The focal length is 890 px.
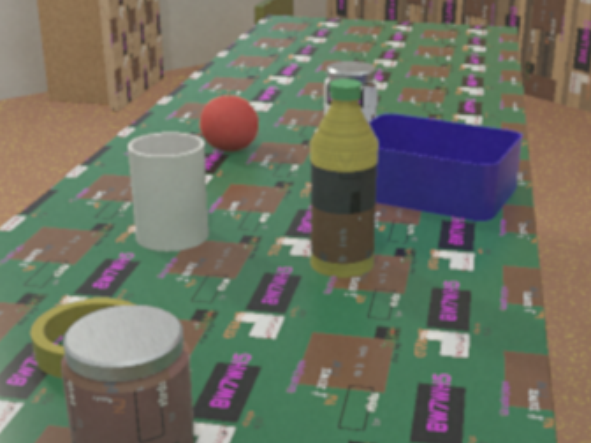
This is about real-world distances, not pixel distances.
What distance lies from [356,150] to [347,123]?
0.087ft

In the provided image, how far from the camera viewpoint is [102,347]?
1.955 feet

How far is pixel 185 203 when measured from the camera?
94.3 cm

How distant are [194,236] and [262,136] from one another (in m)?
0.384

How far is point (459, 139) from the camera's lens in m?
1.152

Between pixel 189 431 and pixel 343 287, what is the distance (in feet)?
0.948

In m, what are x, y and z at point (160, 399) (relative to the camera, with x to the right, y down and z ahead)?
(-0.089, 0.119, 0.596)

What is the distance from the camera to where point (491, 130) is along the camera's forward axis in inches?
44.38

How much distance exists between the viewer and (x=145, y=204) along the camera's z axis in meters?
0.944

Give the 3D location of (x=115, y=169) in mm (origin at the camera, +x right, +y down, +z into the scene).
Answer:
(-237, -68, 1187)

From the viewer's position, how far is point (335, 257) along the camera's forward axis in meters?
0.891

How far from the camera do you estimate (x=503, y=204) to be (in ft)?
3.511

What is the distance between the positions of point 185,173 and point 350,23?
124.6 centimetres

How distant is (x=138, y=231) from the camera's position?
3.182 ft
